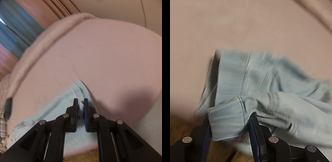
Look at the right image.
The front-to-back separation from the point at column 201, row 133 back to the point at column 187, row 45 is 9.3 centimeters.
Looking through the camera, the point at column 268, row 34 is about 27.6 centimeters away.
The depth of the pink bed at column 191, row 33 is 18.4 centimeters.
